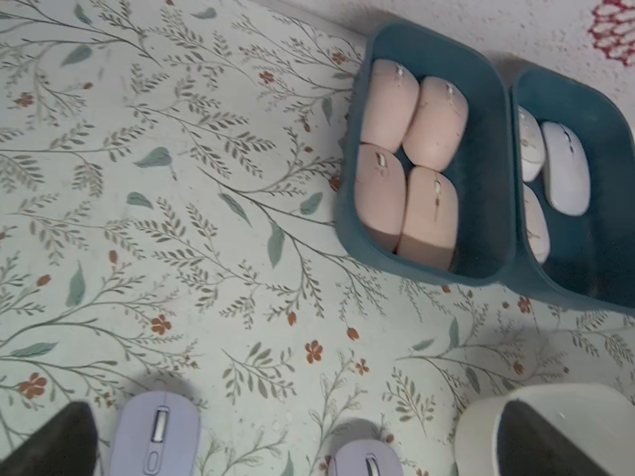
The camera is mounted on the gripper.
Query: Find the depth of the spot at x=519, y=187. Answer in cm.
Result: 41.1 cm.
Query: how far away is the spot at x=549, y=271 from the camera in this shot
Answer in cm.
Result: 48.3 cm.
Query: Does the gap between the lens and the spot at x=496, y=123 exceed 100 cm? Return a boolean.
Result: False
